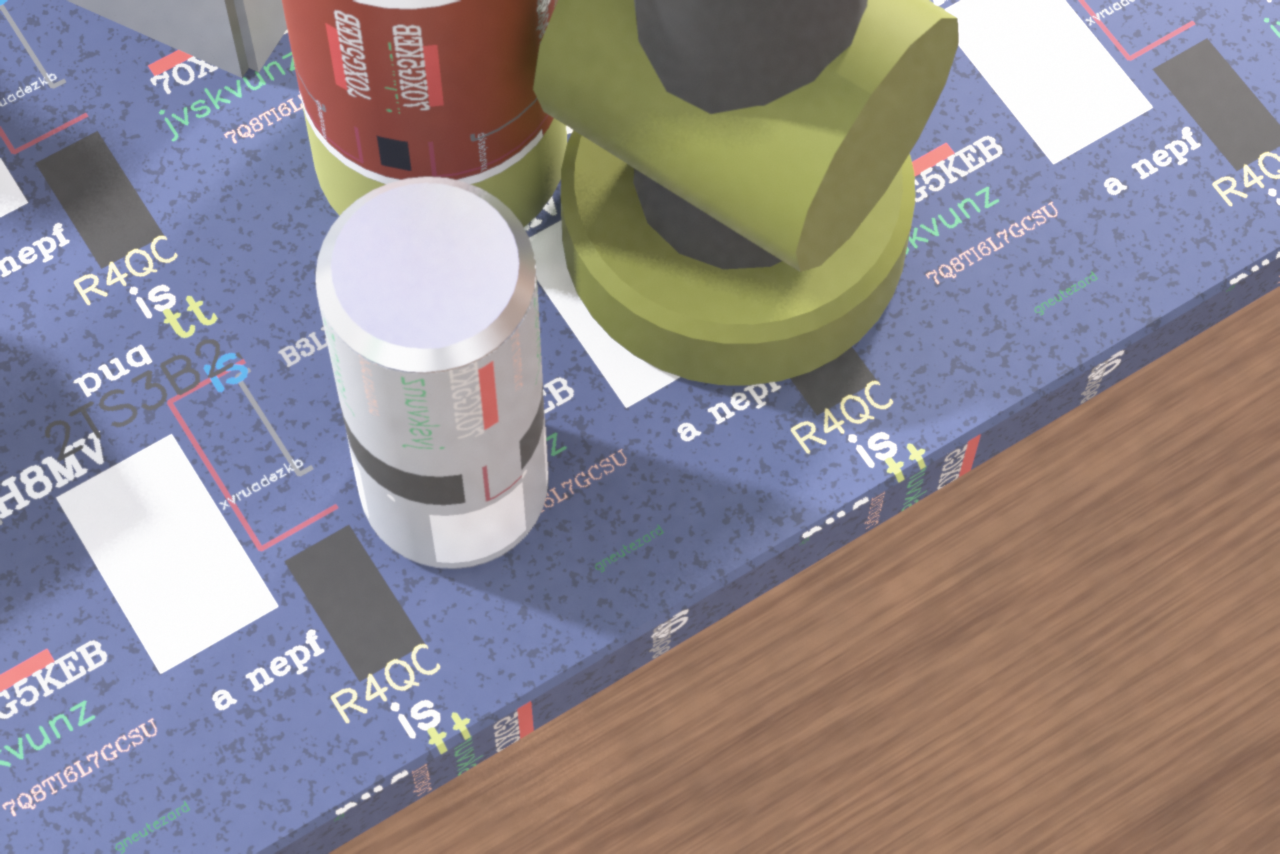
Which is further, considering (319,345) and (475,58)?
(319,345)

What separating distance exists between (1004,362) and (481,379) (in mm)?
197

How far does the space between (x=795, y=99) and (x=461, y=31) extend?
0.089 metres

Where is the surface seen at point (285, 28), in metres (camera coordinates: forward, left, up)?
(0.856, 0.108, 0.122)

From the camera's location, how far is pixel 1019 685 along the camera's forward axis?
1.770 m

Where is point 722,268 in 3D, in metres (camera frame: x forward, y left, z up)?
(0.784, -0.023, 0.044)

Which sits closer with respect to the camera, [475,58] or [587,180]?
[475,58]

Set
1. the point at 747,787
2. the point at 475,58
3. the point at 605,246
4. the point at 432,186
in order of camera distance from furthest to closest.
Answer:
1. the point at 747,787
2. the point at 605,246
3. the point at 475,58
4. the point at 432,186

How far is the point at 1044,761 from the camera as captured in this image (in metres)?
1.749

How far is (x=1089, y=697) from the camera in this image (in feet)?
5.796

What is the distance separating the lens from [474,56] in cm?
73.2

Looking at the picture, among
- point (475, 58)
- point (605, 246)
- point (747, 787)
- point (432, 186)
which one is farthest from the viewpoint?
point (747, 787)

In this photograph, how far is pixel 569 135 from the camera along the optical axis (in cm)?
84.2

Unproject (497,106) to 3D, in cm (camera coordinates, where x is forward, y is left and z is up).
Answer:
(75.9, 3.9, 8.7)

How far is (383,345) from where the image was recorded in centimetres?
66.4

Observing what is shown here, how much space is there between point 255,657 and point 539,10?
0.193 meters

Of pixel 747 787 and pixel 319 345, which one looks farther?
pixel 747 787

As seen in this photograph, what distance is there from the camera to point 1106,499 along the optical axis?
1.823 m

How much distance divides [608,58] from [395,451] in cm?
11.4

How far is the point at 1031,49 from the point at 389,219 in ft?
0.859

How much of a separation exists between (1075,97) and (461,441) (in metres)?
0.251

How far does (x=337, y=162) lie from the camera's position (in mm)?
796

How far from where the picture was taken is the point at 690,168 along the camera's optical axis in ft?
2.369
